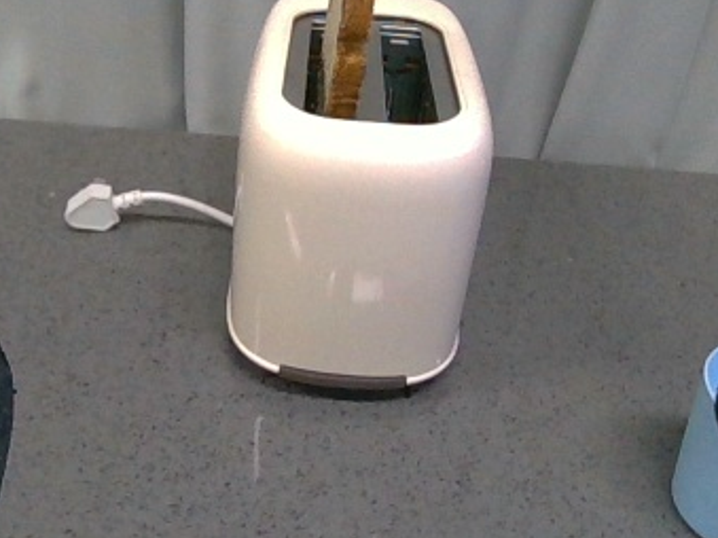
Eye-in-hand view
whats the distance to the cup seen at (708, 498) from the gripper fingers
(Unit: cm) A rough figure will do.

about 38 centimetres

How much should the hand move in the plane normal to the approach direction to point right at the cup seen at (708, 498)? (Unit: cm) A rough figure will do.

20 centimetres right and 25 centimetres down

